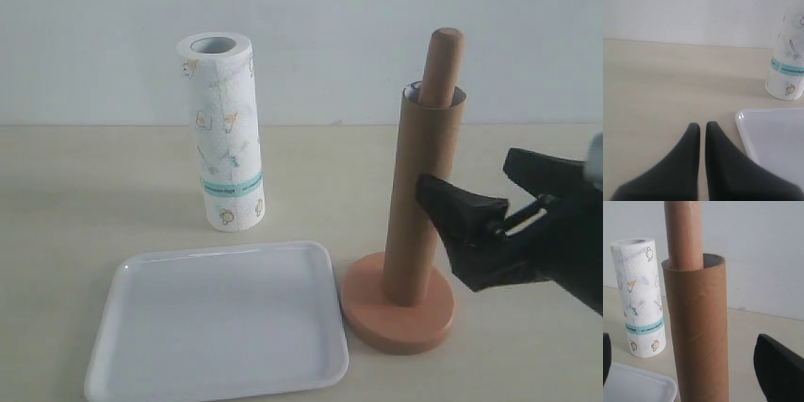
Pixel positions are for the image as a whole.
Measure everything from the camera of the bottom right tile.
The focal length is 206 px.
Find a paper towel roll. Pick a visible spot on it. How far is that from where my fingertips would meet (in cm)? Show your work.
Where the fingertips would meet: pixel (684, 347), depth ≈ 12.0 cm
Paper towel roll: pixel (639, 295), depth ≈ 39.2 cm
Ahead = object depth − fingertip depth = 39.2 − 12.0 = 27.2 cm
Right of the fingertips ≈ -8.7 cm
Down from the fingertips ≈ -2.7 cm
Straight-line distance = √(ahead² + right² + down²) = √(27.2² + (-8.7)² + (-2.7)²) = 28.7 cm
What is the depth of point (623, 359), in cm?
45.0
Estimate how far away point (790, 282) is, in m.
0.501
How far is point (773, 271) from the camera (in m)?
0.509
